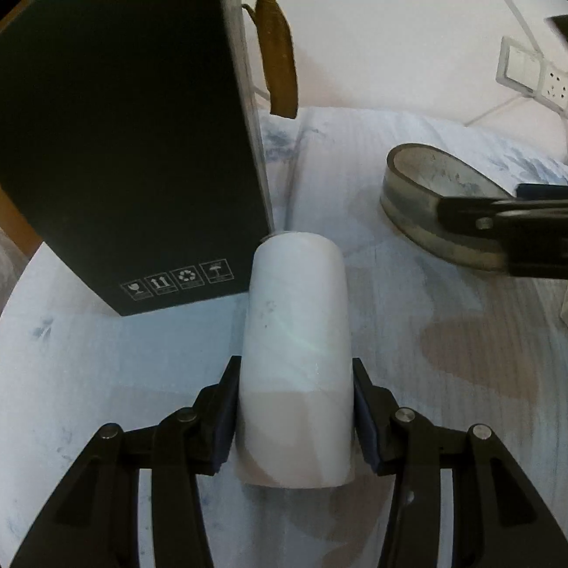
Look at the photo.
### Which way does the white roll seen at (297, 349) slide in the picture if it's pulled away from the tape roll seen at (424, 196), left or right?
left

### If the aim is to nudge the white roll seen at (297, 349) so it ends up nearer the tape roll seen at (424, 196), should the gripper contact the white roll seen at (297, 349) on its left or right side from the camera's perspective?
left

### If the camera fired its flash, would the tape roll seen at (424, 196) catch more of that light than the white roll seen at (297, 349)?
no

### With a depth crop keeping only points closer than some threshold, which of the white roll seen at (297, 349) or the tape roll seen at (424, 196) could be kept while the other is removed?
the white roll

